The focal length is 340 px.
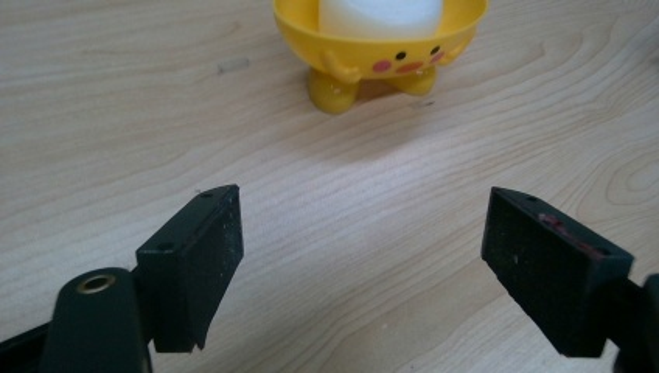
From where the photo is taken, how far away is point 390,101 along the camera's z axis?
0.724ft

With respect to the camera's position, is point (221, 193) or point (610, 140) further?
point (610, 140)

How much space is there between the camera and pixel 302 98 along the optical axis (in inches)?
8.31

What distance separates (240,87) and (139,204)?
91 mm

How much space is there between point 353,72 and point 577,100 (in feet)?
0.614

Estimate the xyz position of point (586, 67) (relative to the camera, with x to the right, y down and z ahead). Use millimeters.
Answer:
(208, -97, 271)

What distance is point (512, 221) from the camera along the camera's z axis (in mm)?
86

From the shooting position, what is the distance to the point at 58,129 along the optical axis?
0.176 m

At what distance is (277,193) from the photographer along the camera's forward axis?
176 mm

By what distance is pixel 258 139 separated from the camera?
192mm

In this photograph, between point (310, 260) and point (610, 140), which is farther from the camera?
point (610, 140)

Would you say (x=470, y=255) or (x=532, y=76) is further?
(x=532, y=76)

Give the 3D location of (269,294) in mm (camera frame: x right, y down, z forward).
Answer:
(-27, 48, 151)

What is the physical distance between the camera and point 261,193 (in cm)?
17.5

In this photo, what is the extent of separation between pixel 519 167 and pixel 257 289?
17.2cm

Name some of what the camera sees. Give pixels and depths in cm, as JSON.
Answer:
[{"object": "cup", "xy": [366, 59], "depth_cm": 16.8}]

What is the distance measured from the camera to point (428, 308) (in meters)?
0.158

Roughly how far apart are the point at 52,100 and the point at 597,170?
330 millimetres
